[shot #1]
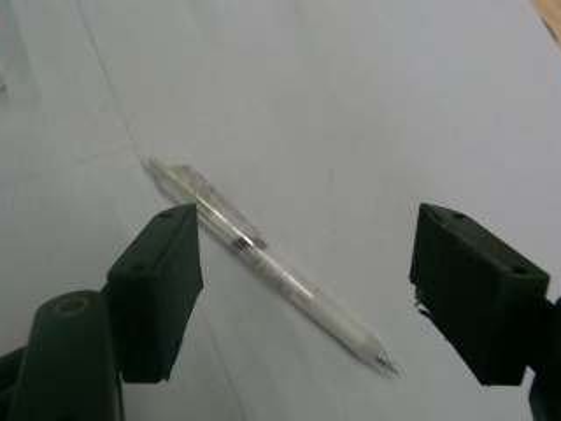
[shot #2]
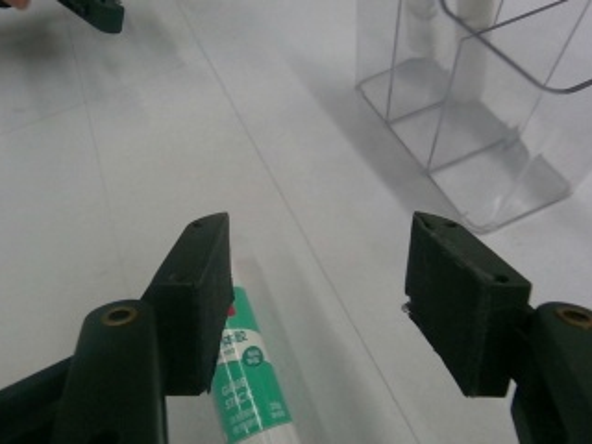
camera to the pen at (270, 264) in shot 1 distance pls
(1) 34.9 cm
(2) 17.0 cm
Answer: 2
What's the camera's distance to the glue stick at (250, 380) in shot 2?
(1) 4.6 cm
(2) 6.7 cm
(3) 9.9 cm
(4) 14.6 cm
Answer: 4
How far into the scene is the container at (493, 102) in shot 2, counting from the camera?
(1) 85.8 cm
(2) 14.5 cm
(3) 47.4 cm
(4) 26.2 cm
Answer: 2
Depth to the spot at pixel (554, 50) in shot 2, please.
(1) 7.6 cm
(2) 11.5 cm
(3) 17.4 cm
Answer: 3
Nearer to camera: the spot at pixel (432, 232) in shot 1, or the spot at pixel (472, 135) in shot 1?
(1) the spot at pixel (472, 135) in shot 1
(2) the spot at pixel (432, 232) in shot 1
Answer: 2
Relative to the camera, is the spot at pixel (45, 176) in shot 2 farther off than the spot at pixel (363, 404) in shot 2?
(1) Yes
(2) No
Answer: 1
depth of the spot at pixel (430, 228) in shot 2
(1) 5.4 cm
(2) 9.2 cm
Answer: 2
